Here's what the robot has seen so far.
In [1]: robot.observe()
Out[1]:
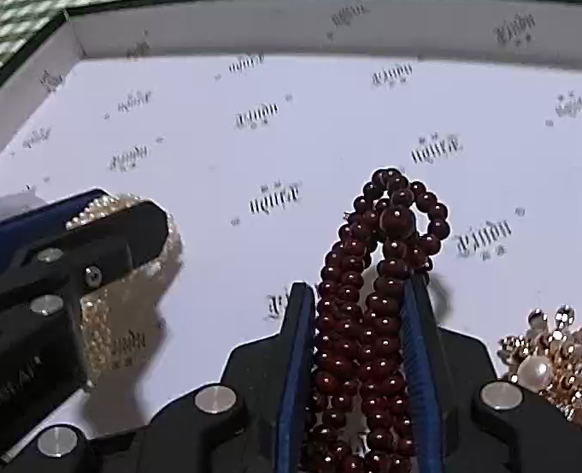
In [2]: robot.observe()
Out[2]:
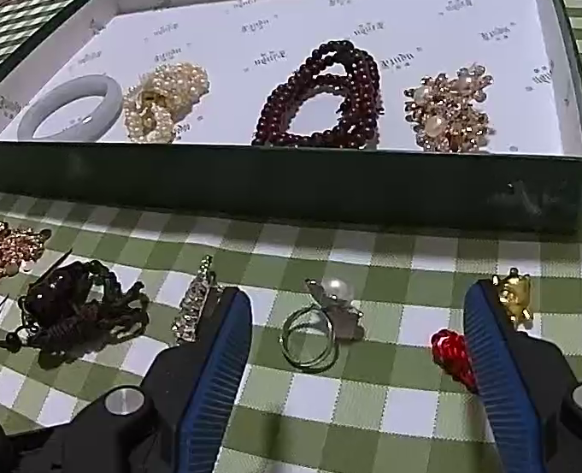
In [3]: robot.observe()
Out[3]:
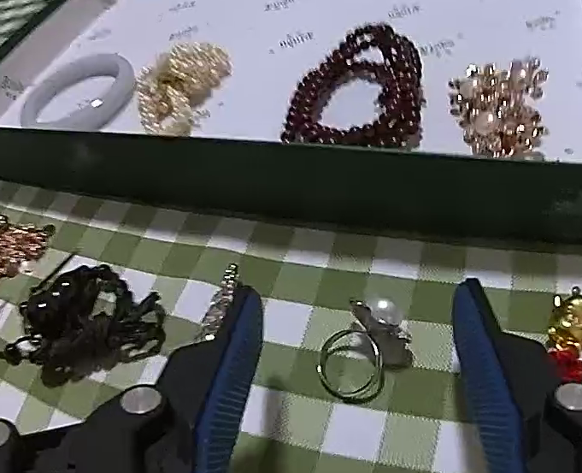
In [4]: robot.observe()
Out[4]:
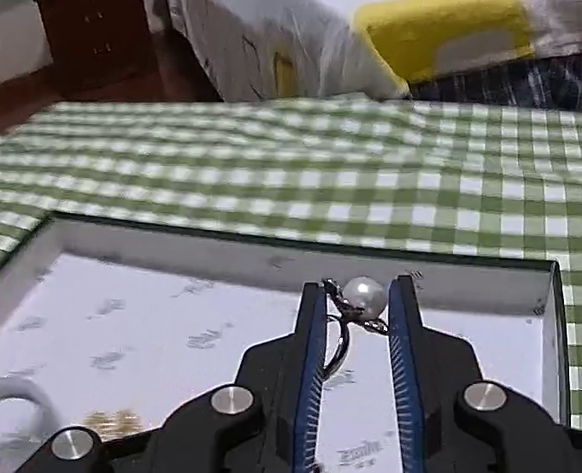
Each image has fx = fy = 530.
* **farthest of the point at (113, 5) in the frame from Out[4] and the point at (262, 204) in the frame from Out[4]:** The point at (113, 5) in the frame from Out[4]
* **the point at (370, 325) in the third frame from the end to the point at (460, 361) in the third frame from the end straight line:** 3 centimetres
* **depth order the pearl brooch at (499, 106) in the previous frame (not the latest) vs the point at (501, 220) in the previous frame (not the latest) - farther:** The pearl brooch at (499, 106) in the previous frame (not the latest)
